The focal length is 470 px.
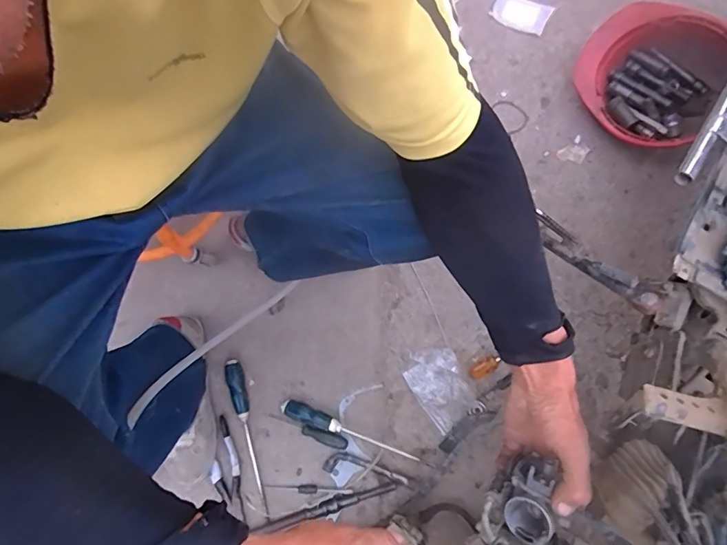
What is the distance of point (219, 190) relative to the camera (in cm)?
49.0

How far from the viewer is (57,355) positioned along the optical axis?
384 millimetres

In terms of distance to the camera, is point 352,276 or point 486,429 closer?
point 486,429

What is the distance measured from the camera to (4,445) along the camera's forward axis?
0.922 ft

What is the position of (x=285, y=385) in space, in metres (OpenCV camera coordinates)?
(-0.133, 0.192, 0.795)

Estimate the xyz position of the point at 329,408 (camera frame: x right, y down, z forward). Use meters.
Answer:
(-0.057, 0.228, 0.783)

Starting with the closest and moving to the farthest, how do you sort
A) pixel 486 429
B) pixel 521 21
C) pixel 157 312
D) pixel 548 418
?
pixel 548 418, pixel 486 429, pixel 157 312, pixel 521 21

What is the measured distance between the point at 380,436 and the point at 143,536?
1.773 ft

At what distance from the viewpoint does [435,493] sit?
74.2cm

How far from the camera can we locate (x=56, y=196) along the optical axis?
0.37 metres

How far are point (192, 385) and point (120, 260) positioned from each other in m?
0.30

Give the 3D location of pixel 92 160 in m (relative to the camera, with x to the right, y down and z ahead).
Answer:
(-0.216, -0.089, 0.373)

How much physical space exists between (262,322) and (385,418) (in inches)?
10.55

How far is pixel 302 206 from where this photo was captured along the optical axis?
19.60 inches

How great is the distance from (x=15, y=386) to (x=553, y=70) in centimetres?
100.0

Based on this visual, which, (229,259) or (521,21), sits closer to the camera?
(229,259)

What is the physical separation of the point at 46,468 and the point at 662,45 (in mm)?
1091

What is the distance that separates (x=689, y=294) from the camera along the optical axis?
22.20 inches

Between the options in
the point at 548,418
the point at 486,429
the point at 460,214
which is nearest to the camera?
the point at 460,214

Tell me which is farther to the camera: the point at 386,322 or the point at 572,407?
the point at 386,322

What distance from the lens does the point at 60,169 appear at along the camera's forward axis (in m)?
0.36

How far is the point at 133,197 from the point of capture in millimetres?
433

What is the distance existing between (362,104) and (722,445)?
499 mm
